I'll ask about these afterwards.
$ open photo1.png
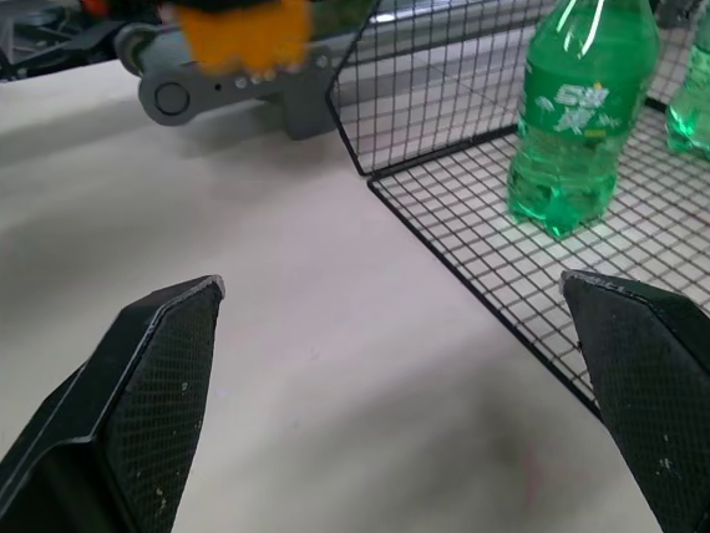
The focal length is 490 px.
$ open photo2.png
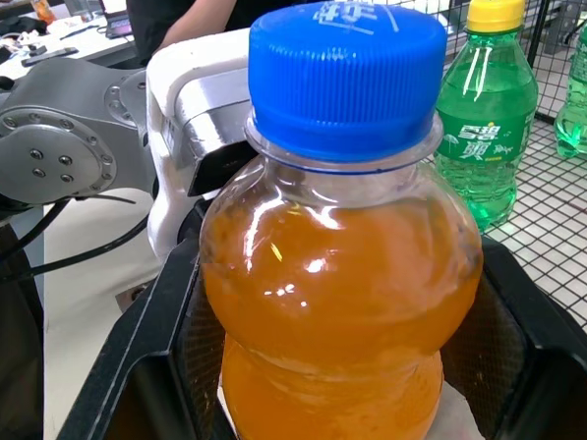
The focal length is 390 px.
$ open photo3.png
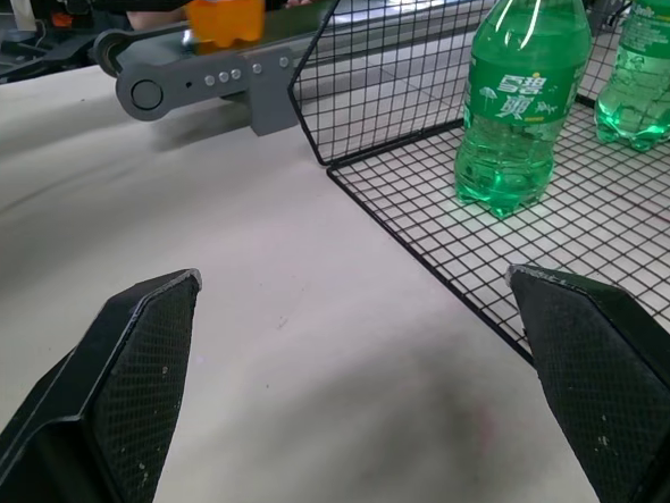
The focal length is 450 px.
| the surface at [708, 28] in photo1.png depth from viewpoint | 307 millimeters |
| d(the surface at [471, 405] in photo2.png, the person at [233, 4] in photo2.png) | 795 millimeters |
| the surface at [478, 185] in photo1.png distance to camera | 335 millimeters |
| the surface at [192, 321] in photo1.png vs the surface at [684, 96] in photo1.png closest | the surface at [192, 321] in photo1.png |
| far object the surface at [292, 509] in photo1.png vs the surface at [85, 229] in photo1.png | the surface at [85, 229] in photo1.png |
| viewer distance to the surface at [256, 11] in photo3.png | 353 millimeters |
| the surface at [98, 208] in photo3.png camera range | 315 millimeters |
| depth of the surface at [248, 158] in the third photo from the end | 372 millimeters |
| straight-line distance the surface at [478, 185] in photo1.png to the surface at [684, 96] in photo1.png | 161 millimeters |
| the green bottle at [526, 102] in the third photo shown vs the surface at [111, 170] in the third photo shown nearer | the green bottle at [526, 102] in the third photo shown |
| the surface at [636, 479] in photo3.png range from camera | 64 millimeters |
